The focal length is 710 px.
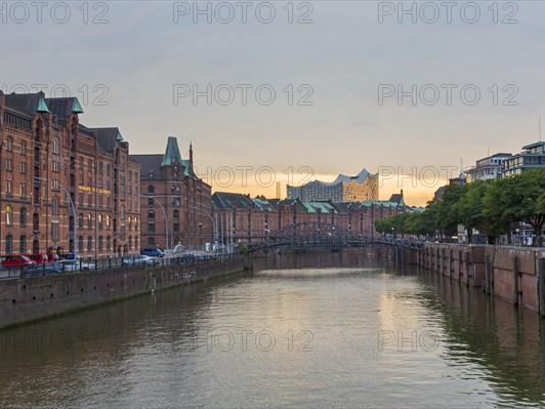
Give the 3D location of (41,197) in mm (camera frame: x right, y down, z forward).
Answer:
(-25293, -785, 77349)

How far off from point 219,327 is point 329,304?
16.3 meters

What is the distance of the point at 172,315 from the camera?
55668mm

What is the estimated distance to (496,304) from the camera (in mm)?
60628

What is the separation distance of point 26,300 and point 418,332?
84.1 ft

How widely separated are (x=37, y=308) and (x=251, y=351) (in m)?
17.7

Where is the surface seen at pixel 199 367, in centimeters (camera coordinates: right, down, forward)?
(-354, 787, 3410)

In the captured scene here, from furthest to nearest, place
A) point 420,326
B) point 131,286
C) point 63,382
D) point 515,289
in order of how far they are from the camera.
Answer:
point 131,286
point 515,289
point 420,326
point 63,382

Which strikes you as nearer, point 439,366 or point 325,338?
point 439,366

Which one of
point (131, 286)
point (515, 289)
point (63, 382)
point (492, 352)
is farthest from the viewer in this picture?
point (131, 286)

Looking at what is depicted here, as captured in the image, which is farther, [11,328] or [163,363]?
[11,328]

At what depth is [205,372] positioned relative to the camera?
3291cm

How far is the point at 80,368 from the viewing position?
33.9 metres

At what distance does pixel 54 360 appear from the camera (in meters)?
35.9

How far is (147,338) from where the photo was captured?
4310 cm

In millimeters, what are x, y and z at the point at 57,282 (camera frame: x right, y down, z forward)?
(-15682, 5689, 51617)

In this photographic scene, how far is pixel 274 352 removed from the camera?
38.2 m

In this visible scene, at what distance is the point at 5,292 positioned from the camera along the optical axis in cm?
4374

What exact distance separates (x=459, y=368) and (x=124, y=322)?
2599cm

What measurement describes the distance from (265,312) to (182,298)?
15654 mm

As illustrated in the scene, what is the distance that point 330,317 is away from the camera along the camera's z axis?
173ft

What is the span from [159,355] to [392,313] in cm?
2343
